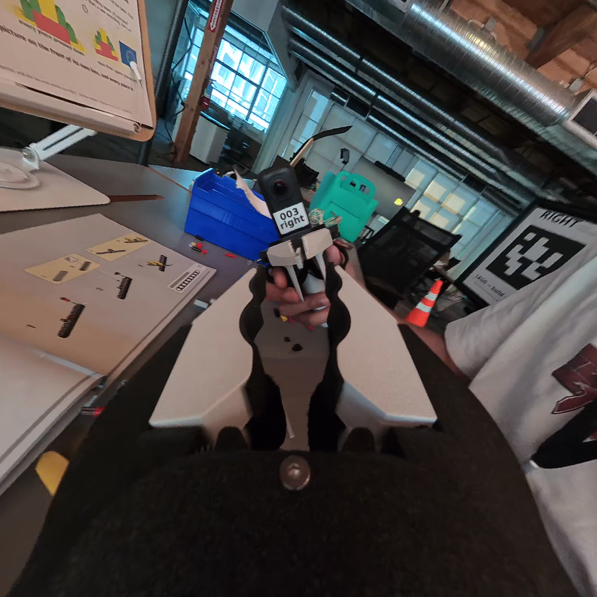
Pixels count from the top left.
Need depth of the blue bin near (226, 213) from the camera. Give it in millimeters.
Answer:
476 mm
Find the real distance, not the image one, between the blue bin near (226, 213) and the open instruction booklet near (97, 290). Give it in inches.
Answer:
10.6 in
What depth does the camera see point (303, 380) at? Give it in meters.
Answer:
0.319 m
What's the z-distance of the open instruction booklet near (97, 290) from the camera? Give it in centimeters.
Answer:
26.8 cm
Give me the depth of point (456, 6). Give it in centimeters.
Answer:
290.1 cm
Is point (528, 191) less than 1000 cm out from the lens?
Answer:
yes
